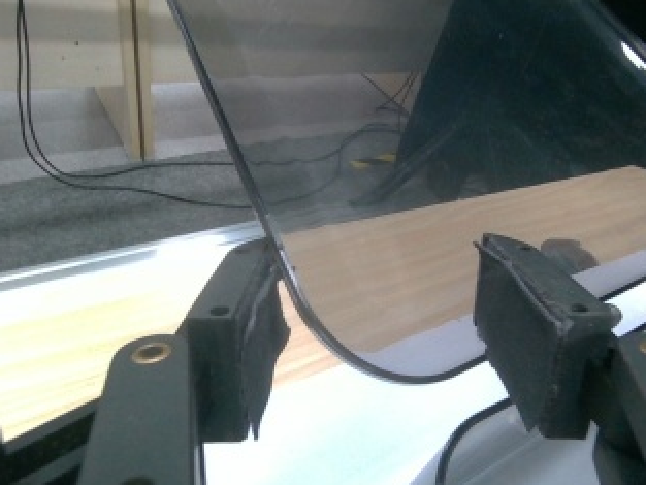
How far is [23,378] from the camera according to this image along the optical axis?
184 millimetres

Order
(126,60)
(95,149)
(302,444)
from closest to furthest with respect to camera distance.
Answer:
(302,444)
(126,60)
(95,149)

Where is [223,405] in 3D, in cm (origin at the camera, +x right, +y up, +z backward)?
(-1.6, -2.7, -7.5)

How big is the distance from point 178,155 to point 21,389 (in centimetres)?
131.1

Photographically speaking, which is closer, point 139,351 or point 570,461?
point 139,351

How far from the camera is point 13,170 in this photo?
1.212 m

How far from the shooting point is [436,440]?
0.180m

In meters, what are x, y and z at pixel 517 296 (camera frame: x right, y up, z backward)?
(0.036, -0.010, -0.081)

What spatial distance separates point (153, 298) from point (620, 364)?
20.6 cm

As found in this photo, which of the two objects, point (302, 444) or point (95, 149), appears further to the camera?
point (95, 149)

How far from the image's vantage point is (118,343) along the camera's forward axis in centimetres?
20.2

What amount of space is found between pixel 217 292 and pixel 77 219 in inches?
47.83

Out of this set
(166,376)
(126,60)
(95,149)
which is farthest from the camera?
(95,149)

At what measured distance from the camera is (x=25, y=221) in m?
1.102

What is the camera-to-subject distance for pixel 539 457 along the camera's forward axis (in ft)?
0.607

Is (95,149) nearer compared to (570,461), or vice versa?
(570,461)

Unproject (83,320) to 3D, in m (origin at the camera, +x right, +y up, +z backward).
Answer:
(-0.111, -0.036, -0.210)

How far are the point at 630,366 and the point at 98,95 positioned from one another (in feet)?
5.634

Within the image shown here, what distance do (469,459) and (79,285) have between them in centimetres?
19.8

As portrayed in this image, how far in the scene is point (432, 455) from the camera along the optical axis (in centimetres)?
17.6

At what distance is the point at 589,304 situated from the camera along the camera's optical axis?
72mm

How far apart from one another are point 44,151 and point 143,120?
30.1 centimetres

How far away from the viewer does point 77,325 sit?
20.8 centimetres
